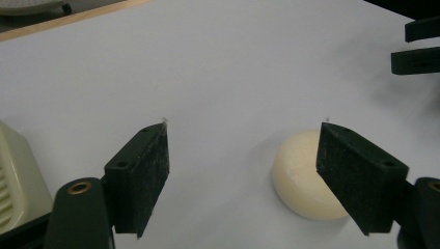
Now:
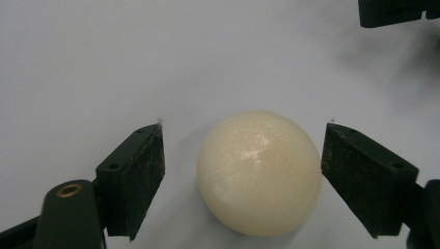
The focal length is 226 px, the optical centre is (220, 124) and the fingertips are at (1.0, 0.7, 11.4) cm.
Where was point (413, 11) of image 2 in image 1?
[436, 66]
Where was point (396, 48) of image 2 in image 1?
[421, 93]
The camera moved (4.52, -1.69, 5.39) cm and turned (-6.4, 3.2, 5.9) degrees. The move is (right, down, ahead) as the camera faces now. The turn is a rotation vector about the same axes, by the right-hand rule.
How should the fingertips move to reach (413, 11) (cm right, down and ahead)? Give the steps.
Same point in image 1: (436, 66)
Lens distortion: small, but the parallax is too slight for a reliable depth
Depth by eye ≈ 16.0 cm
Right of the camera ≈ 13.8 cm
Down from the camera ≈ -8.1 cm
From the fingertips = (right, down, depth) - fingertips = (13.8, -8.1, 16.0) - (1.0, 0.7, 11.4) = (12.8, -8.8, 4.6) cm
Between the fingers? no
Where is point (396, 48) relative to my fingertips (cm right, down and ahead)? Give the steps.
Same point in image 1: (421, 93)
Lens distortion: small
Without the rotation = (421, 93) rotated by (6.4, -3.2, -5.9) degrees = (399, 49)
Parallax in x = 399 - 396 = 3 px, too small to triangulate
Depth by eye ≈ 21.4 cm
Right of the camera ≈ 16.9 cm
Down from the camera ≈ -7.3 cm
From the fingertips = (right, down, depth) - fingertips = (16.9, -7.3, 21.4) - (1.0, 0.7, 11.4) = (15.9, -8.0, 10.0) cm
Between the fingers? no
